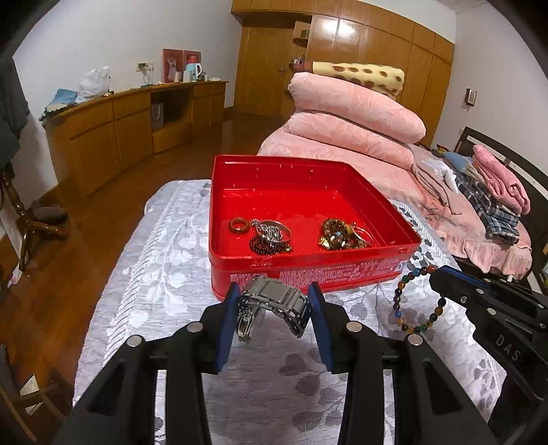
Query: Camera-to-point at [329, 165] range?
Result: approx. 15 inches
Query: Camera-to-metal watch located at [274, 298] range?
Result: approx. 4 inches
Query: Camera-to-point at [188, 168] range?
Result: approx. 56 inches
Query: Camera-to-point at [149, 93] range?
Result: approx. 45 inches
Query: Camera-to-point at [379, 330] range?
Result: approx. 8 inches
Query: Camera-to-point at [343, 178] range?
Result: approx. 15 inches
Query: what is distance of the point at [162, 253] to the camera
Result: approx. 9 inches
